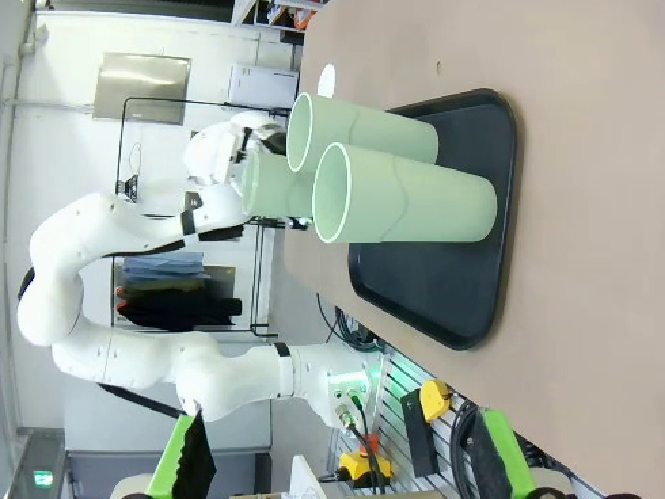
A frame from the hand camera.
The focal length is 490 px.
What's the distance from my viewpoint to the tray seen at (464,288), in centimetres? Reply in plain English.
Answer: Measured from the camera, the tray seen at (464,288) is 49.1 cm away.
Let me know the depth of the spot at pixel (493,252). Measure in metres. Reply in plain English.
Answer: The depth of the spot at pixel (493,252) is 0.451 m.
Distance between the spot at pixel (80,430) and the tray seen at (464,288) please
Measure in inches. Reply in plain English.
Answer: The tray seen at (464,288) lies at a distance from the spot at pixel (80,430) of about 181.3 in.
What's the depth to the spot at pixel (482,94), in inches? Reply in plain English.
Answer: The z-distance from the camera to the spot at pixel (482,94) is 17.9 in.
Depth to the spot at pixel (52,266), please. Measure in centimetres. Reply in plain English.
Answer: The camera is separated from the spot at pixel (52,266) by 76.5 cm.
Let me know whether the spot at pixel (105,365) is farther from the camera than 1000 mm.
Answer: no
